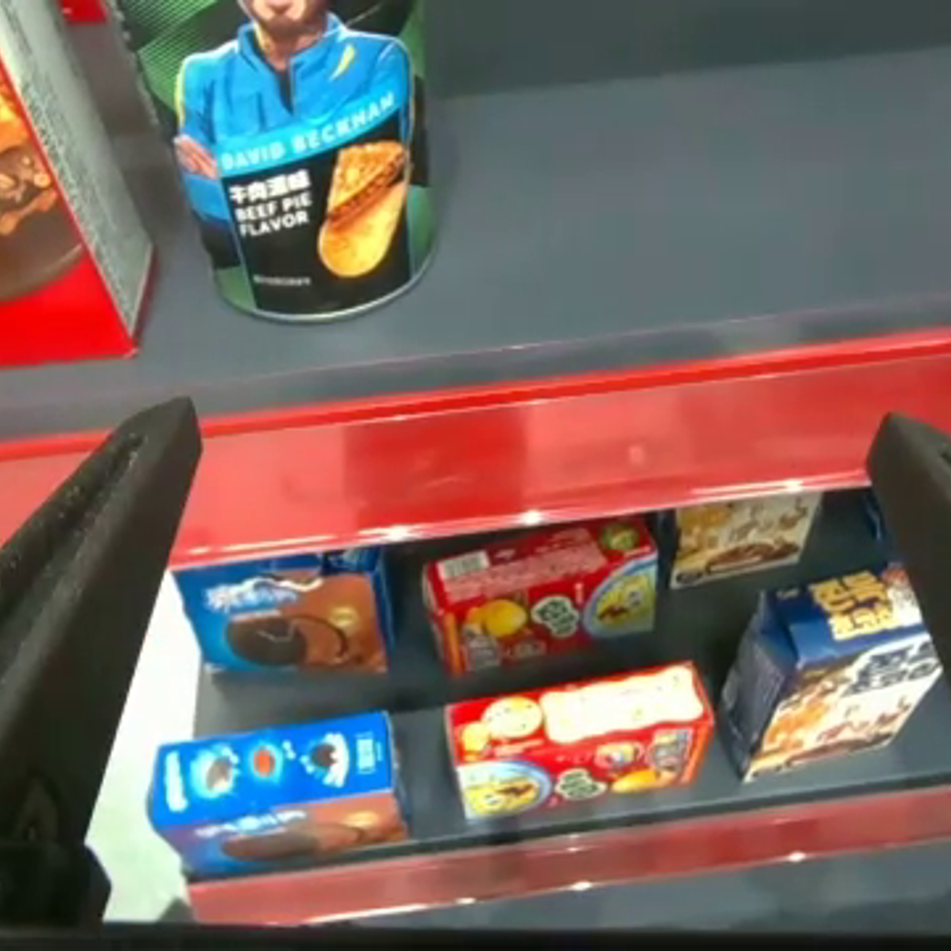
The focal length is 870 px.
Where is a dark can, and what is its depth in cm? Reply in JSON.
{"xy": [281, 77], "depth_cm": 18.8}
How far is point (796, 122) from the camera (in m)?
0.286
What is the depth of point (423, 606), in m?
0.636
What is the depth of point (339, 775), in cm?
48.3
